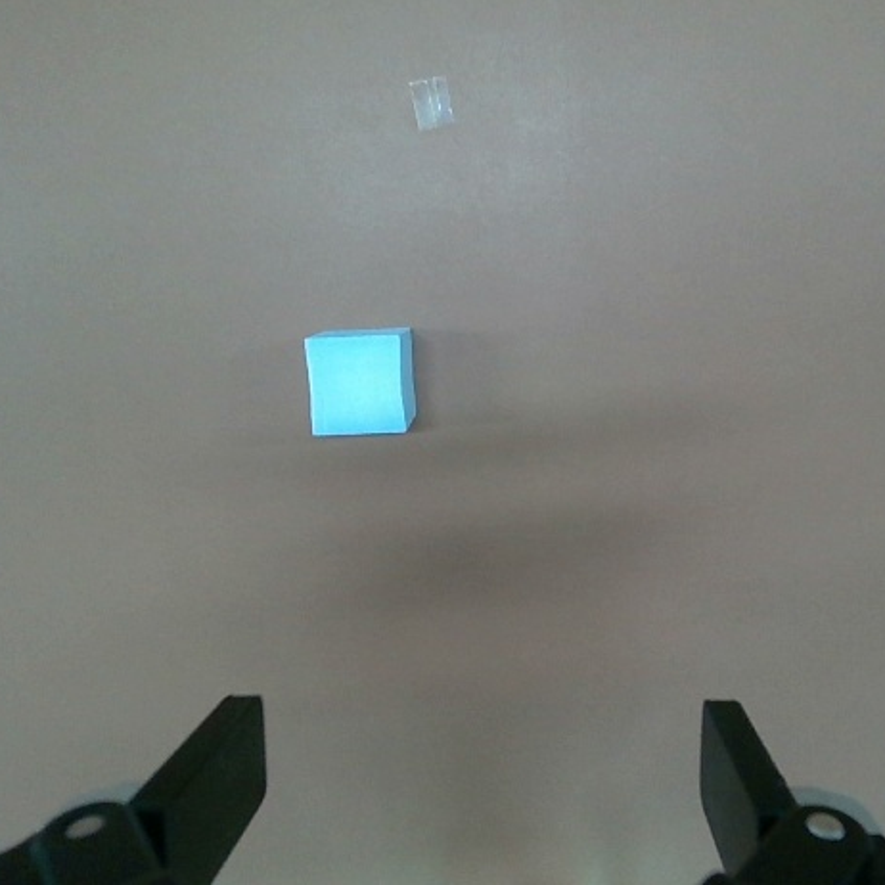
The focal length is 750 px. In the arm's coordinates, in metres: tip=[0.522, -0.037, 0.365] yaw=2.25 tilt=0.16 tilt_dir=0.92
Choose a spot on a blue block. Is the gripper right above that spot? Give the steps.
Blue block: pixel (363, 391)
Where the gripper would land: (496, 394)
Error right in the image: about -0.079 m
Error up in the image: about 0.019 m
Image right, in the arm's axes = (cos(yaw), sin(yaw)) = (cos(2.25), sin(2.25)) = (-0.628, 0.778)
Image up, in the arm's axes = (-sin(yaw), cos(yaw)) = (-0.778, -0.628)
Move = error right * image right + error up * image up = -0.079 * (-0.628, 0.778) + 0.019 * (-0.778, -0.628) = (0.035, -0.073) m
New position = tip + move = (0.522, -0.037) + (0.035, -0.073) = (0.557, -0.110) m
Distance to move = sqrt(0.035^2 + (-0.073)^2) = 0.081 m
Lined up (within 0.02 m)? 0.081 >= 0.02, so no
